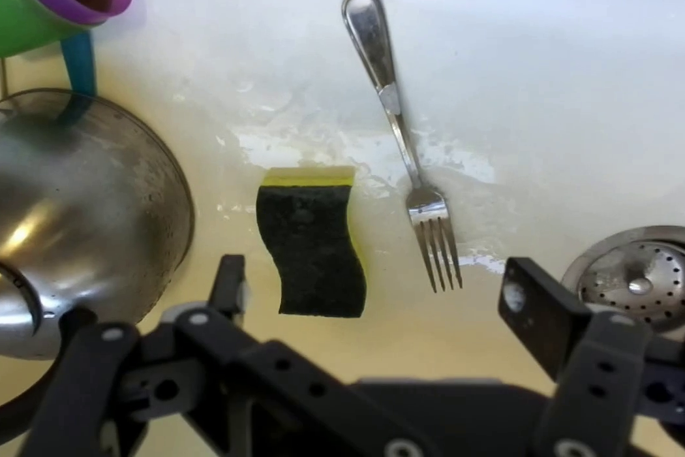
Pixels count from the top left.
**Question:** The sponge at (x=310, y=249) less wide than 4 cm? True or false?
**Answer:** False

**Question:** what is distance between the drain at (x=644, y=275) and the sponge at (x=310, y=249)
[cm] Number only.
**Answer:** 24.0

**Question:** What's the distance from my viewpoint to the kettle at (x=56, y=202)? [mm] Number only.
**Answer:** 289

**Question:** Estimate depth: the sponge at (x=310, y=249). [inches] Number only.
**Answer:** 14.1

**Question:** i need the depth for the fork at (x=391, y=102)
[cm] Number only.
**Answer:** 31.1

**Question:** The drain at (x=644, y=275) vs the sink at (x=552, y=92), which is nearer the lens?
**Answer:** sink

